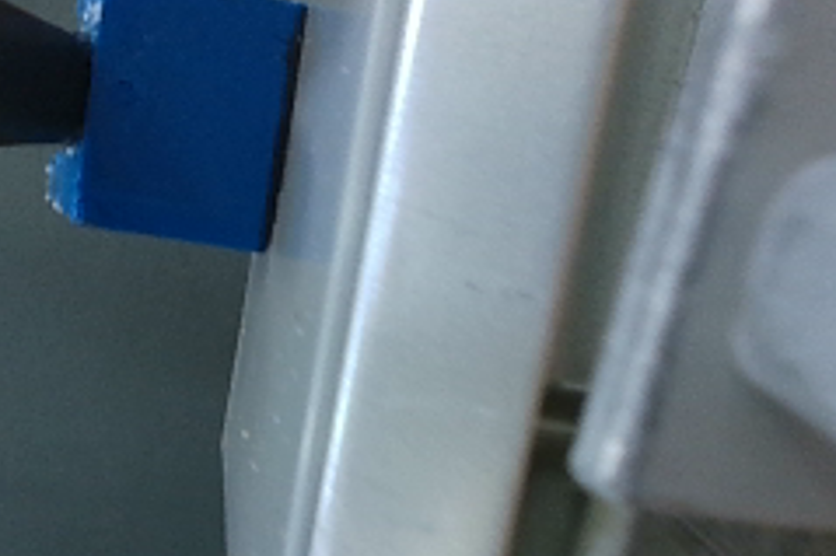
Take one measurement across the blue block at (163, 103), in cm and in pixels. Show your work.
Real size ≈ 3.8 cm
Edges: (91, 92), (284, 123)
Apparent size = √((284 - 91)² + (123 - 92)²) = 195 px
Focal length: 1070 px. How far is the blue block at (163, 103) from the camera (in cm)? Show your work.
Depth = focal length · real size / apparent size = 1070 · 3.8 / 195 = 20.9 cm
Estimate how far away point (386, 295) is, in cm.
12.3
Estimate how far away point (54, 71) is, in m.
0.183
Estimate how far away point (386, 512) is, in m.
0.127
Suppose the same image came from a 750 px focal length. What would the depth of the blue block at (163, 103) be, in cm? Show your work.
Depth = focal length · real size / apparent size = 750 · 3.8 / 195 = 14.6 cm
